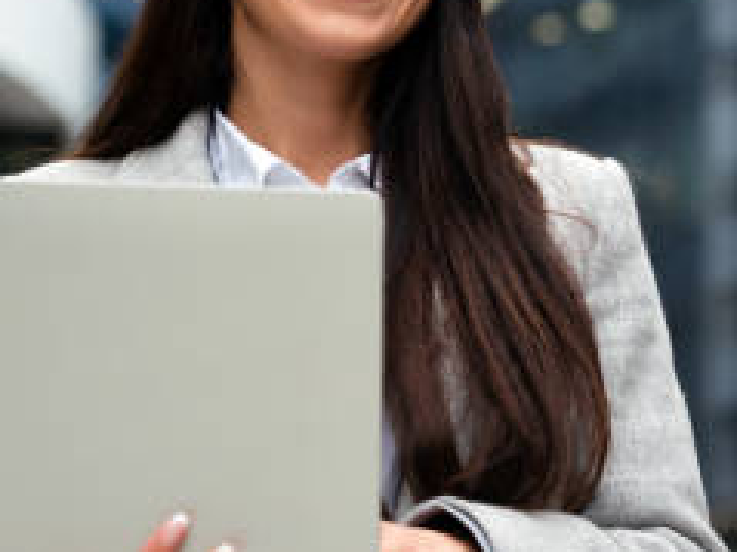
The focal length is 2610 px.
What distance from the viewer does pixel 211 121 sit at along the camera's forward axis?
286 centimetres

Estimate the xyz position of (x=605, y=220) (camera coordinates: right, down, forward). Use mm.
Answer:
(253, -59, 2772)

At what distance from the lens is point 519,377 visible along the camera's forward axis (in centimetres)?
252

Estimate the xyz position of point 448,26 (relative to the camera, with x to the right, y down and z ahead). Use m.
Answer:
(0.09, -0.27, 2.79)

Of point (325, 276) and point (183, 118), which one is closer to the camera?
point (325, 276)

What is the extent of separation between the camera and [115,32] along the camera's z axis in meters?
50.8

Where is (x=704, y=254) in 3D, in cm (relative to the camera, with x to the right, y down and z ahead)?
(566, -36, 4383)

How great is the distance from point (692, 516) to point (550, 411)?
0.18 meters

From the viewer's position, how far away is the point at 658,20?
4667 centimetres

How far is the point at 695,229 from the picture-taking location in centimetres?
4421

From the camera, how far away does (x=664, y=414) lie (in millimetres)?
2610

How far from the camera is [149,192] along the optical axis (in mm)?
2110

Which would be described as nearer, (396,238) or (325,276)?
(325,276)

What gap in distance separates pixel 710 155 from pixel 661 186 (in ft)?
7.14

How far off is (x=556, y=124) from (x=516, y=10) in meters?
3.86

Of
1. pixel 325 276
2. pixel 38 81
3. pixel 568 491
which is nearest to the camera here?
pixel 325 276

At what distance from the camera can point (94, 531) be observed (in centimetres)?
210

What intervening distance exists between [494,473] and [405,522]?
0.50ft

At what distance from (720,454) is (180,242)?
41.8 meters

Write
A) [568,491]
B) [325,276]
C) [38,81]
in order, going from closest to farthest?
[325,276]
[568,491]
[38,81]

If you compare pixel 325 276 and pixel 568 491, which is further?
pixel 568 491

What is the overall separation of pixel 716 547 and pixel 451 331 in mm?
335

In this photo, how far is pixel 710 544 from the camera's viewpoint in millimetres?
2553
